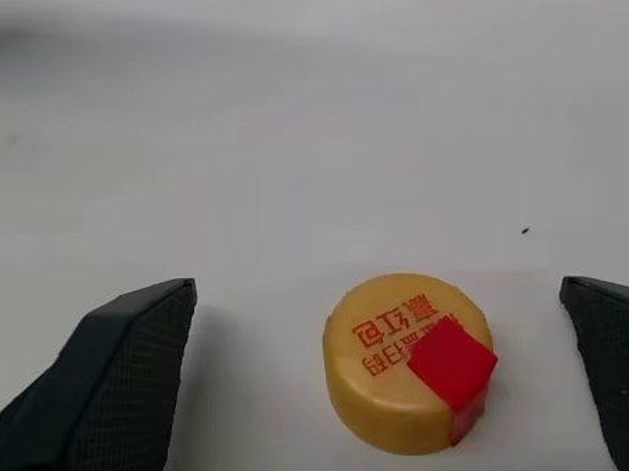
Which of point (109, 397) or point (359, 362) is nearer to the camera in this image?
point (109, 397)

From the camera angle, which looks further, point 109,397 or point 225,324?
point 225,324

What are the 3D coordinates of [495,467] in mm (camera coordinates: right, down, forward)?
(31, 39, 93)

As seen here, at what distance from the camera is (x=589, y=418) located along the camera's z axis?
0.314 ft

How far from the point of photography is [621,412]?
0.081 meters

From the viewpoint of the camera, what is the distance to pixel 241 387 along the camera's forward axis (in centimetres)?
10.4

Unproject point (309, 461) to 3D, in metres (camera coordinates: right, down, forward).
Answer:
(-0.001, 0.039, 0.096)

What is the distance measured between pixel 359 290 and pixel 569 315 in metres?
0.043

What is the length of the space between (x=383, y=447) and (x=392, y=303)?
2.5 centimetres

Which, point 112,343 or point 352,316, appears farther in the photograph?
point 352,316

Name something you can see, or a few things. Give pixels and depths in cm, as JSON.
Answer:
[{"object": "yellow cap", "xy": [411, 361], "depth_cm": 9.1}]

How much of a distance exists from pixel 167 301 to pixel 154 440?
0.020m

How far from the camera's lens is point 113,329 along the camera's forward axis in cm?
7.3

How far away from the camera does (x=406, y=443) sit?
9.2cm

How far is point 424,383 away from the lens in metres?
0.088

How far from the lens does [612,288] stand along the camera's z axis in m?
0.087

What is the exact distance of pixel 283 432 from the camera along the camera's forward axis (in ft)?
0.324

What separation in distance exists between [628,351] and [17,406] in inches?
3.22
